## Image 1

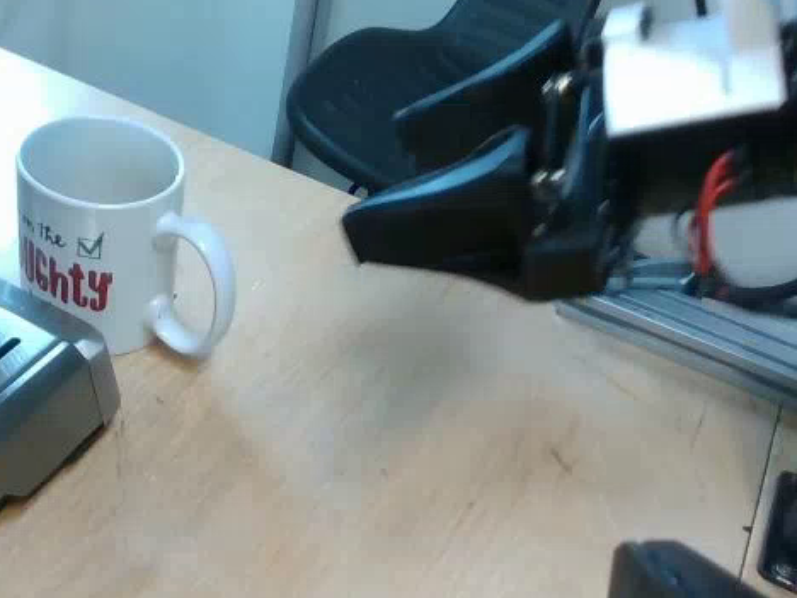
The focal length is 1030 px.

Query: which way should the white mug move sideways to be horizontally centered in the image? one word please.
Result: right
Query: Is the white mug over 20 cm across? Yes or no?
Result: no
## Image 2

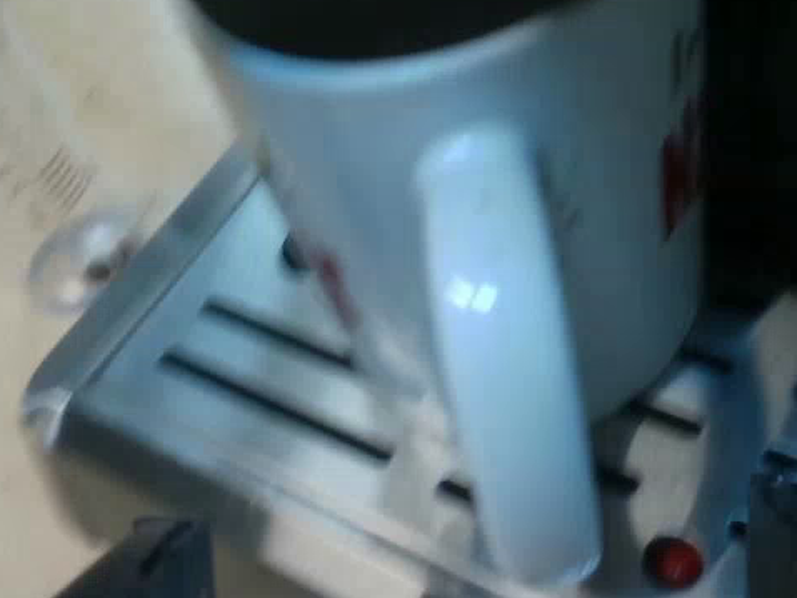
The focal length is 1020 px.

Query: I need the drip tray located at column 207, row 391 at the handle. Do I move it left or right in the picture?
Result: right
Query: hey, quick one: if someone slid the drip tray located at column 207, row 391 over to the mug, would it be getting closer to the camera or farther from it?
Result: closer
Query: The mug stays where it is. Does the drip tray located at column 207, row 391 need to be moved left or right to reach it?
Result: right
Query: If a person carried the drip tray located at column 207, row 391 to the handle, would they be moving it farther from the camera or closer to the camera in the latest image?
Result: closer
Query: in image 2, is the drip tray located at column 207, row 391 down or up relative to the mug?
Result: down
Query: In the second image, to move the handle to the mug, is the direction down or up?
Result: up
